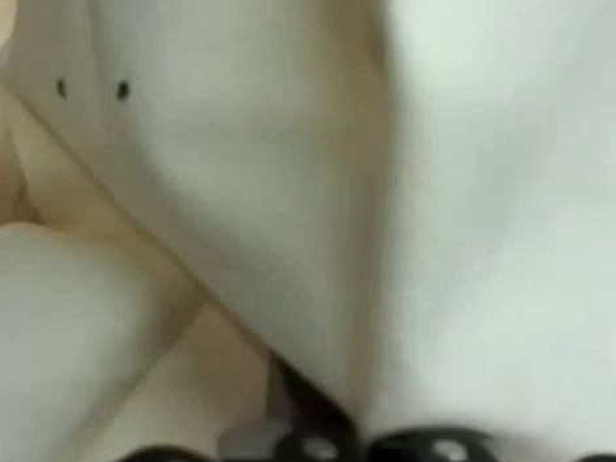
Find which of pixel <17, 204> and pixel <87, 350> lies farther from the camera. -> I think pixel <17, 204>.
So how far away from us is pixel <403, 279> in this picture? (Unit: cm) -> 14.0 cm or so.
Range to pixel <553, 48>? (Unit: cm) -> The depth is 15.2 cm.
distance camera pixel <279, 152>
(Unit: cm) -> About 14.9 cm from the camera.
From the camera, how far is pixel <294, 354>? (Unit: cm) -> Around 14.9 cm.
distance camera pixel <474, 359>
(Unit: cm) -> Roughly 14.6 cm.
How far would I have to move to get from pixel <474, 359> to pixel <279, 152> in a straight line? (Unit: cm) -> Best guess: 4.2 cm.
